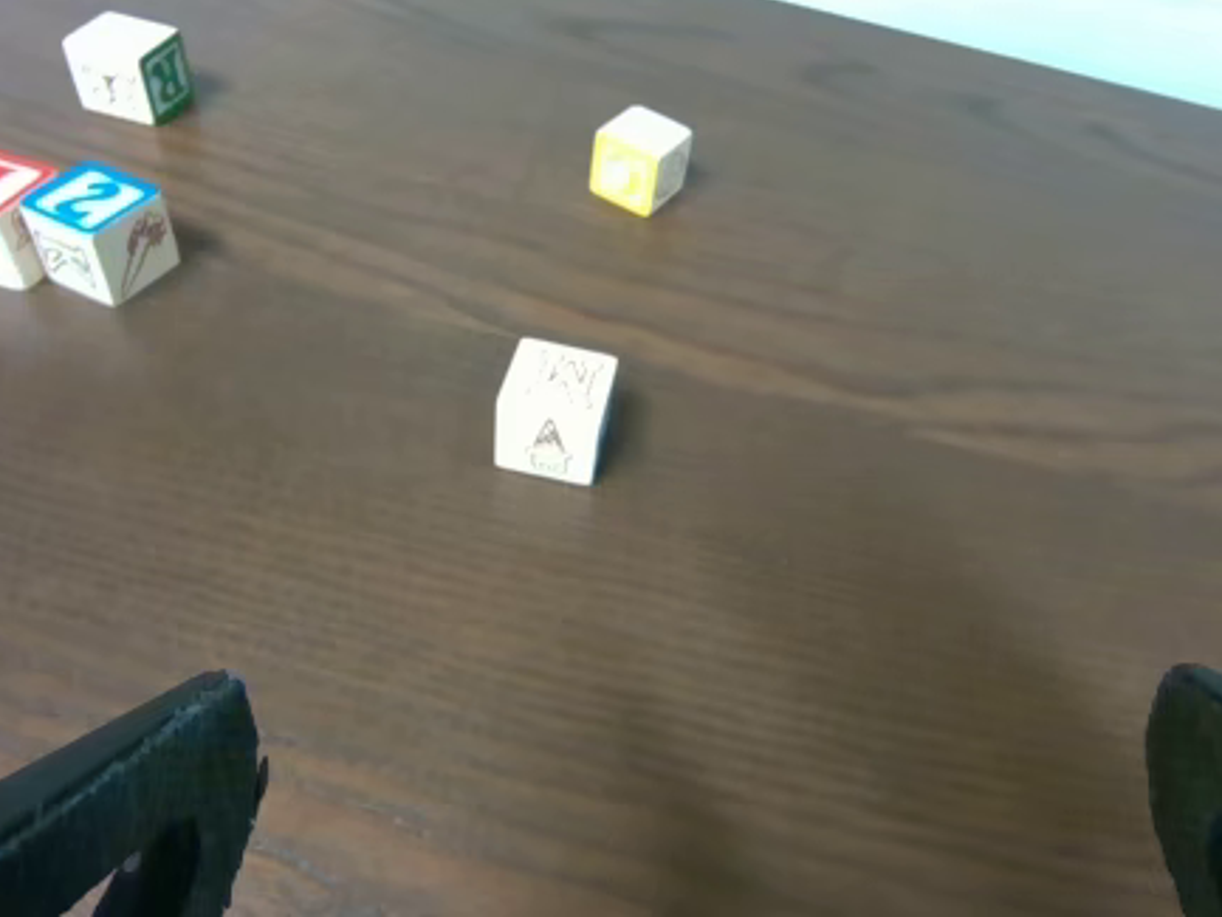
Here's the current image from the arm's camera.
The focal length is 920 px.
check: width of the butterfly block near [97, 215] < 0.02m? Nope
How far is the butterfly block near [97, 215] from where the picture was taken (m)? It's about 0.29m away.
